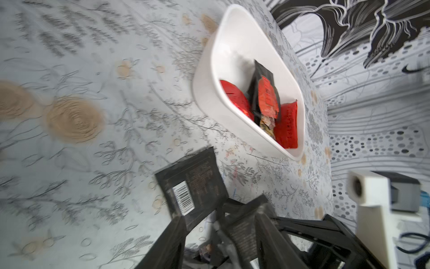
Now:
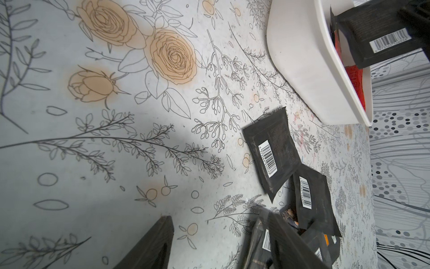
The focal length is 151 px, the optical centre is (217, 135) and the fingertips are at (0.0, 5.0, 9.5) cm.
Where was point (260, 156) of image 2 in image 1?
[174, 196]
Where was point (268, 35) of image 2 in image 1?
[194, 86]
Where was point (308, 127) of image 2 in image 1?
[245, 160]
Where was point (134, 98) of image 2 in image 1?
[21, 162]
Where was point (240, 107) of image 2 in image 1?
[155, 153]
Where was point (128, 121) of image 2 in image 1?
[11, 184]
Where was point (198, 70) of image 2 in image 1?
[104, 127]
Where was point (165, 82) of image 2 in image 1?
[62, 143]
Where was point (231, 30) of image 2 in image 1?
[150, 86]
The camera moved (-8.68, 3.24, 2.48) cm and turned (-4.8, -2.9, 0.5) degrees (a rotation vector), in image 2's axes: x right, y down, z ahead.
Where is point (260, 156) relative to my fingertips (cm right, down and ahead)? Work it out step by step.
In image 1: (174, 196)
Lens distortion: small
Without the rotation = (174, 196) rotated by (4.8, 2.9, -0.5) degrees = (184, 181)
Disparity in x = 184 - 260 = -76 px
Pixels from centre = 184 - 217 = -33 px
Depth = (focal length · move right - pixels from centre · move ahead) / disparity = (151 · (-8.68) - (-33) · 2.48) / (-76) = (-1310.68 - (-81.84)) / (-76) = -1228.84 / (-76) = 16.2 cm
Right of the camera ≈ 4.6 cm
Down from the camera ≈ 2.1 cm
From the fingertips = (right, down, depth) - fingertips = (4.6, 2.1, 16.2) - (0.0, 5.0, 9.5) = (4.6, -2.9, 6.7) cm
Between the fingers? no
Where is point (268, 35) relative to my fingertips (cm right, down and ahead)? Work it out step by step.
In image 1: (194, 86)
Lens distortion: small
Without the rotation = (194, 86) rotated by (4.8, 2.9, -0.5) degrees = (201, 72)
Disparity in x = 201 - 268 = -67 px
Pixels from centre = 201 - 217 = -16 px
Depth = (focal length · move right - pixels from centre · move ahead) / disparity = (151 · (-8.68) - (-16) · 2.48) / (-67) = (-1310.68 - (-39.68)) / (-67) = -1271 / (-67) = 19.0 cm
Right of the camera ≈ 6.4 cm
Down from the camera ≈ -11.7 cm
From the fingertips = (right, down, depth) - fingertips = (6.4, -11.7, 19.0) - (0.0, 5.0, 9.5) = (6.4, -16.7, 9.5) cm
Between the fingers? no
